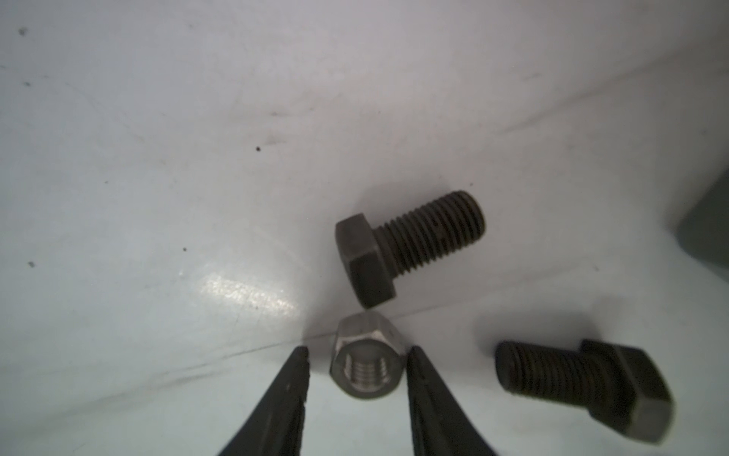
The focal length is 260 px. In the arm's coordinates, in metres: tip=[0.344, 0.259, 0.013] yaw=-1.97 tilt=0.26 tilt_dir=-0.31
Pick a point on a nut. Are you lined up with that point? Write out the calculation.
Nut: pixel (366, 367)
Going straight down, the gripper lands at: (358, 364)
Offset right in the image ≈ 0.004 m
Offset up in the image ≈ 0.004 m
Image right, in the arm's axes = (cos(yaw), sin(yaw)) = (cos(-1.97), sin(-1.97)) = (-0.389, -0.921)
Image up, in the arm's axes = (-sin(yaw), cos(yaw)) = (0.921, -0.389)
Move = offset right · image right + offset up · image up = 0.004 · (-0.389, -0.921) + 0.004 · (0.921, -0.389) = (0.002, -0.005) m
Goal = tip + move = (0.344, 0.259) + (0.002, -0.005) = (0.346, 0.254) m
Distance to move = √(0.002² + (-0.005)²) = 0.005 m
Lined up (within 0.02 m)? 0.005 < 0.02, so yes
